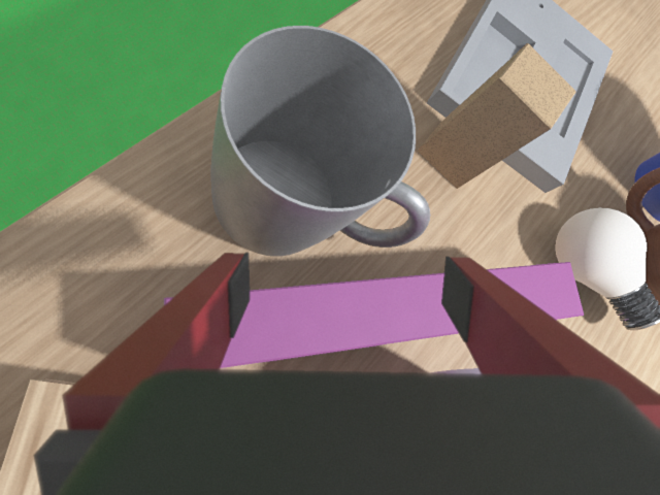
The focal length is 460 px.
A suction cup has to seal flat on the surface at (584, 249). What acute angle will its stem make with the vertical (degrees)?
69°
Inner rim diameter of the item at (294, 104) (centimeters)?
7.9 centimeters
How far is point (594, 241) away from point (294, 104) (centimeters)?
20.4 centimeters
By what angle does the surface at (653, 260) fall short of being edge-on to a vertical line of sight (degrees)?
4°
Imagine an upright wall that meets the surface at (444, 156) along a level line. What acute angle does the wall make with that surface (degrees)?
0°
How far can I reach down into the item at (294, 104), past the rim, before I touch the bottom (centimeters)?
9.2 centimeters
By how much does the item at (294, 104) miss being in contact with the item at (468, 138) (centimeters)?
6.7 centimeters
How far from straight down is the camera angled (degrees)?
24°
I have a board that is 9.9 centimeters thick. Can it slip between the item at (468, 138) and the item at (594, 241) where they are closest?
no
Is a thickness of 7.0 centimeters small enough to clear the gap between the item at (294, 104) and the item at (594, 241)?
yes
